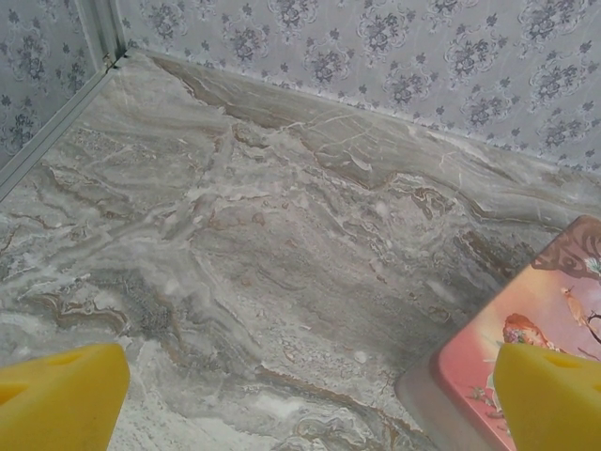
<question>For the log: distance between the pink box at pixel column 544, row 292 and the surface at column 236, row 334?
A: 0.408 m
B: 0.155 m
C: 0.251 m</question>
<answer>C</answer>
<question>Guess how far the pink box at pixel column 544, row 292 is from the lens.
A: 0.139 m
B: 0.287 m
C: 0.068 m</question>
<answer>B</answer>
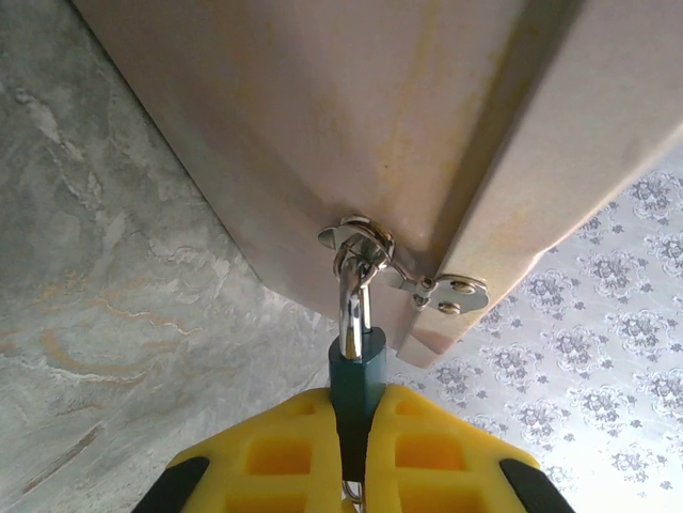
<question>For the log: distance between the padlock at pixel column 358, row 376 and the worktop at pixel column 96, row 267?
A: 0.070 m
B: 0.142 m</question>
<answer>A</answer>
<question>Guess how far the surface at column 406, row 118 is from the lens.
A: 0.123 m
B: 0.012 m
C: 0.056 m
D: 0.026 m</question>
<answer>C</answer>
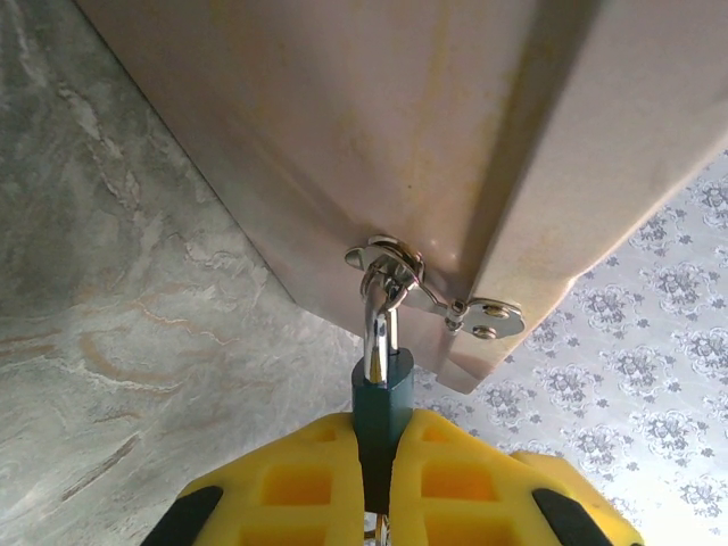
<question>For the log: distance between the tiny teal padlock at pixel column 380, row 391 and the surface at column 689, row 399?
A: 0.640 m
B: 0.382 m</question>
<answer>A</answer>
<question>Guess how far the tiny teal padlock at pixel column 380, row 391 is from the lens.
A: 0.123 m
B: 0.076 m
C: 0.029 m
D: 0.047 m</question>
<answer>B</answer>
